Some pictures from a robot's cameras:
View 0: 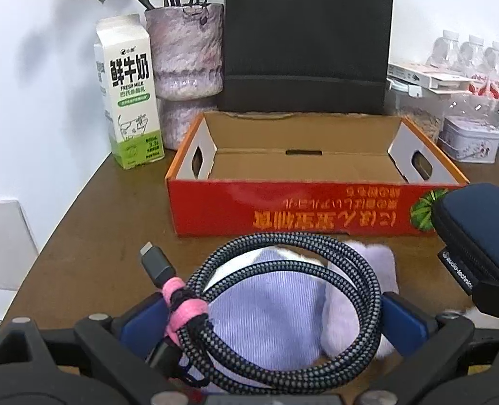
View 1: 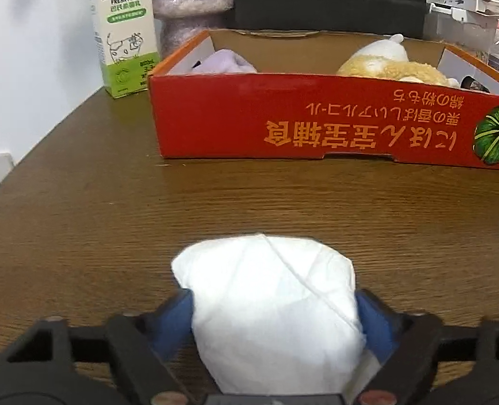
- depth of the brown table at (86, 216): 232 mm.
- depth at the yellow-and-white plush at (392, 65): 263 mm.
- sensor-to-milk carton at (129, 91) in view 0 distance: 486 mm.
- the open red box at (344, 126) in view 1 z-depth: 254 mm.
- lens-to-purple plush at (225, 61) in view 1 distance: 293 mm.
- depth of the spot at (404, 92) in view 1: 231 mm.
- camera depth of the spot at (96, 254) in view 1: 200 mm.
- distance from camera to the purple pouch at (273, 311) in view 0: 281 mm.
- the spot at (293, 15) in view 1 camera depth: 414 mm.
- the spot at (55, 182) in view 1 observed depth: 273 mm.
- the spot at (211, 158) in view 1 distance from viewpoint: 284 mm.
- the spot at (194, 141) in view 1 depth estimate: 274 mm.
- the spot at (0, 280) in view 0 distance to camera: 909 mm.
